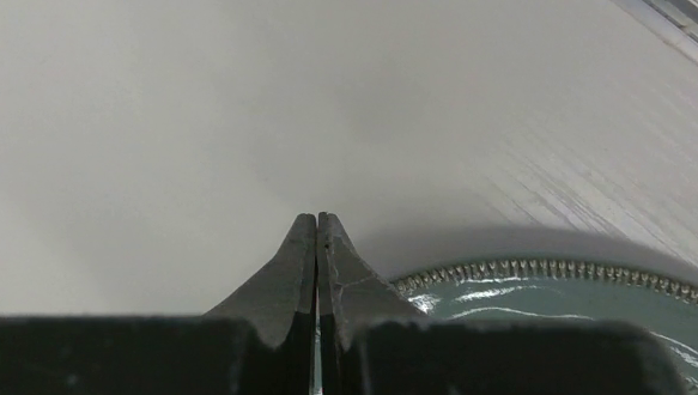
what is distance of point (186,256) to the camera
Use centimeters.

19.8 centimeters

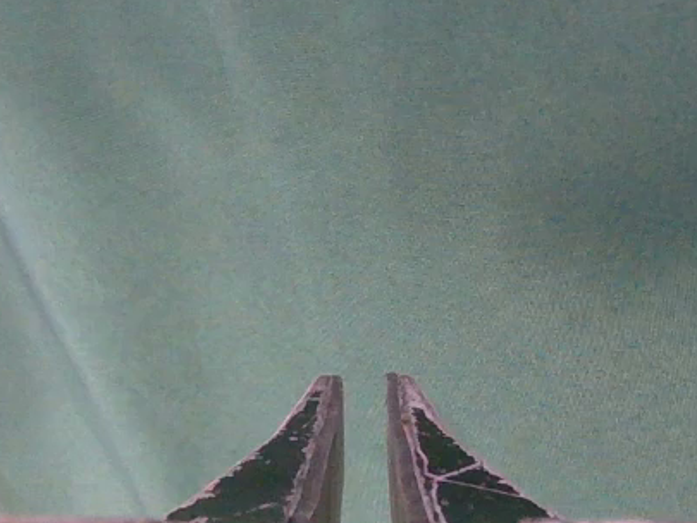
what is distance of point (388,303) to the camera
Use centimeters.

20.5 centimeters

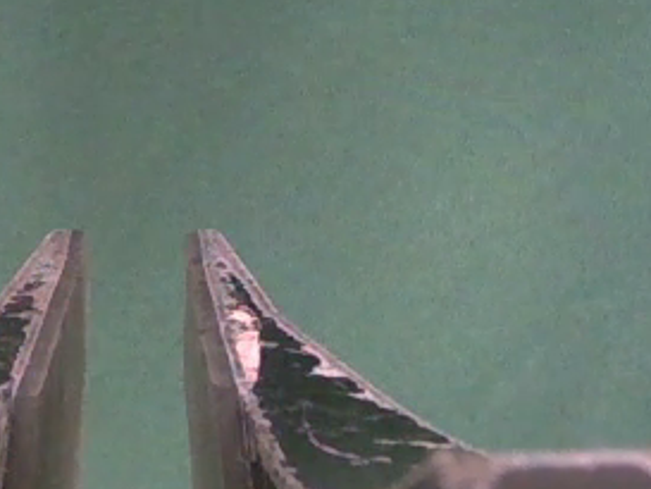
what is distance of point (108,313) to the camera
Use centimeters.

25.5 centimeters

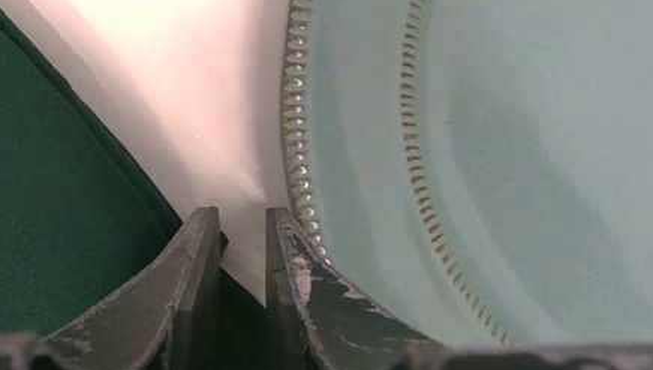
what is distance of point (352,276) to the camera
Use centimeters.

15.0 centimeters

